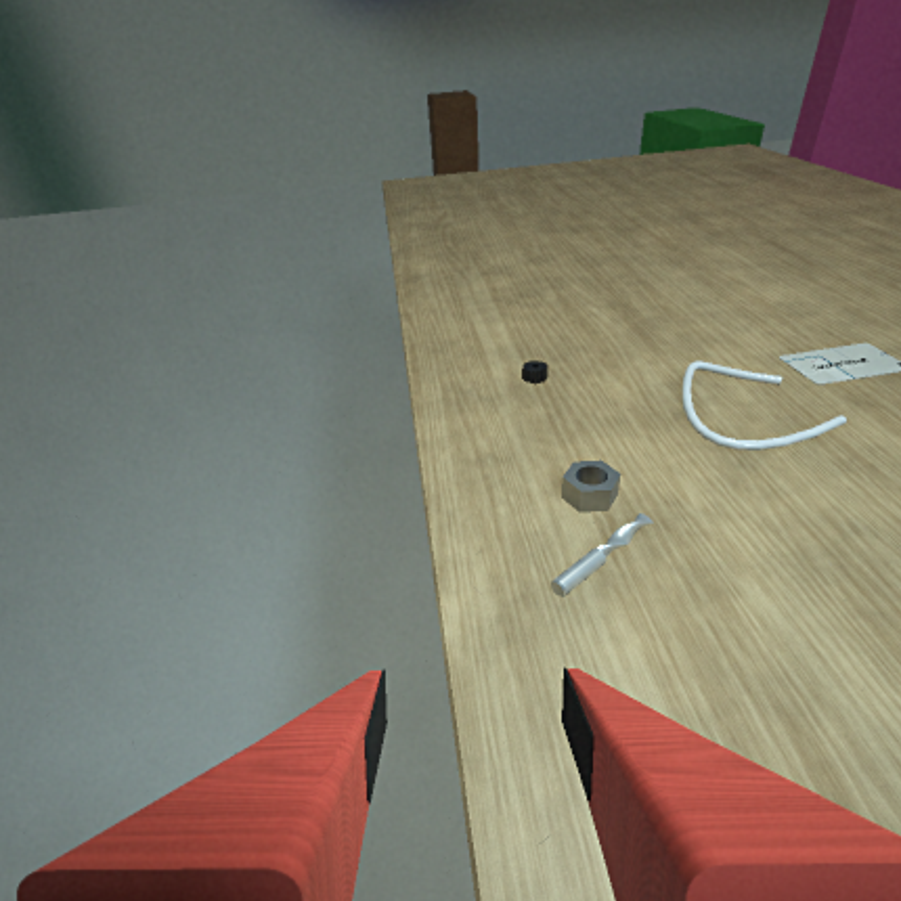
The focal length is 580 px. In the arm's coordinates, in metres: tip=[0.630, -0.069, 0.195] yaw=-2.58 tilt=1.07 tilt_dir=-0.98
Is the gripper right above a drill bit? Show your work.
Drill bit: at (596, 558)
Where the gripper would land if it went straight down: (488, 878)
Gap right in the picture ~ 0.068 m
Gap up in the picture ~ 0.157 m
Picture right, in the arm's axes = (cos(yaw), sin(yaw)) = (cos(-2.58), sin(-2.58)) = (-0.846, -0.533)
Picture up, in the arm's axes = (-sin(yaw), cos(yaw)) = (0.533, -0.846)
Move = gap right * picture right + gap up * picture up = 0.068 * (-0.846, -0.533) + 0.157 * (0.533, -0.846) = (0.026, -0.169) m
New position = tip + move = (0.630, -0.069) + (0.026, -0.169) = (0.656, -0.238) m
Distance to move = sqrt(0.026**2 + (-0.169)**2) = 0.171 m
Lined up (within 0.02 m)? 0.171 >= 0.02, so no
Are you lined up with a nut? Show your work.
Nut: at (589, 493)
Where the gripper would land if it went straight down: (488, 878)
Gap right in the picture ~ 0.074 m
Gap up in the picture ~ 0.209 m
Picture right, in the arm's axes = (cos(yaw), sin(yaw)) = (cos(-2.58), sin(-2.58)) = (-0.846, -0.533)
Picture up, in the arm's axes = (-sin(yaw), cos(yaw)) = (0.533, -0.846)
Move = gap right * picture right + gap up * picture up = 0.074 * (-0.846, -0.533) + 0.209 * (0.533, -0.846) = (0.049, -0.216) m
New position = tip + move = (0.630, -0.069) + (0.049, -0.216) = (0.679, -0.285) m
Distance to move = sqrt(0.049**2 + (-0.216)**2) = 0.221 m
Lined up (within 0.02 m)? 0.221 >= 0.02, so no
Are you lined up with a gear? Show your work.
Gear: at (535, 371)
Where the gripper would land if it went straight down: (488, 878)
Gap right in the picture ~ 0.058 m
Gap up in the picture ~ 0.384 m
Picture right, in the arm's axes = (cos(yaw), sin(yaw)) = (cos(-2.58), sin(-2.58)) = (-0.846, -0.533)
Picture up, in the arm's axes = (-sin(yaw), cos(yaw)) = (0.533, -0.846)
Move = gap right * picture right + gap up * picture up = 0.058 * (-0.846, -0.533) + 0.384 * (0.533, -0.846) = (0.156, -0.356) m
New position = tip + move = (0.630, -0.069) + (0.156, -0.356) = (0.786, -0.425) m
Distance to move = sqrt(0.156**2 + (-0.356)**2) = 0.389 m
Lined up (within 0.02 m)? 0.389 >= 0.02, so no
